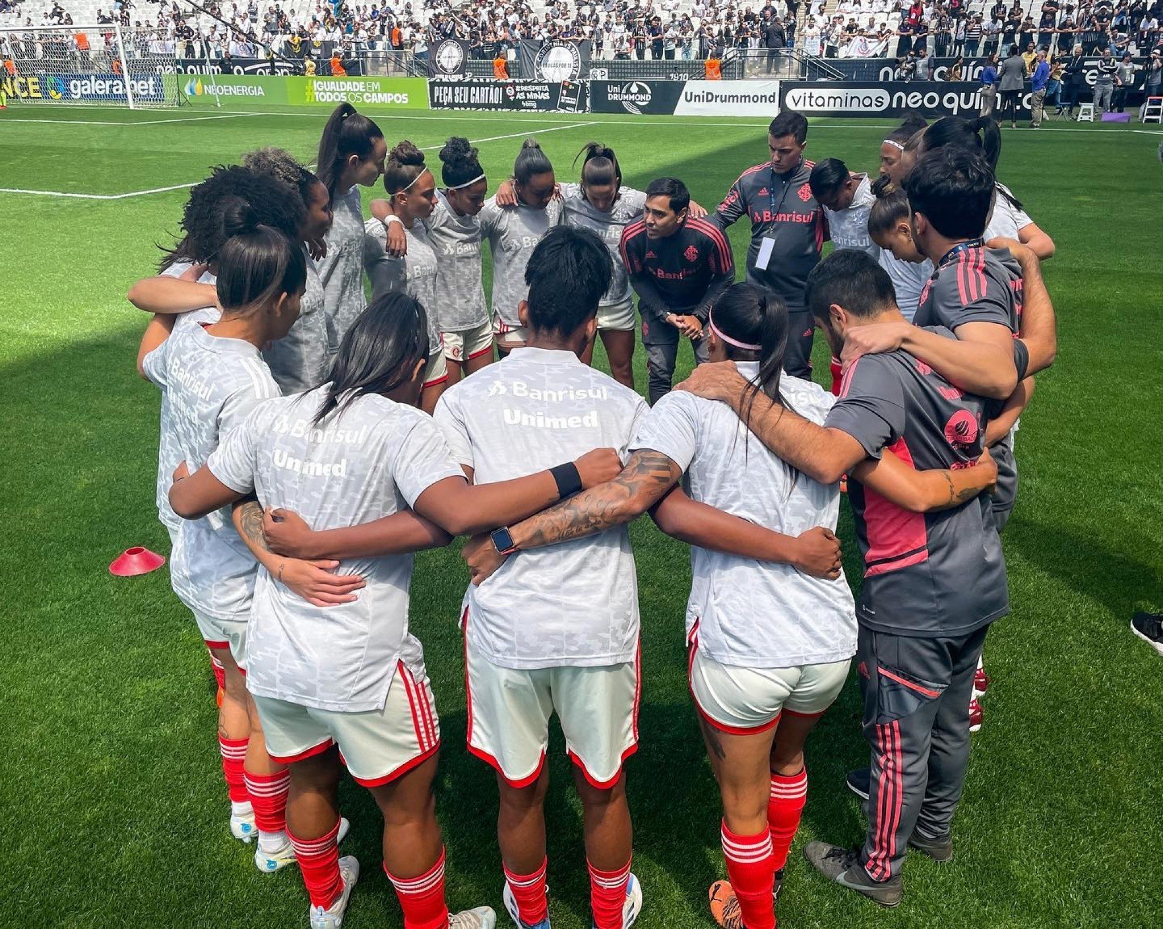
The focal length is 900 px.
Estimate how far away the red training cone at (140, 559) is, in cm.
566.0
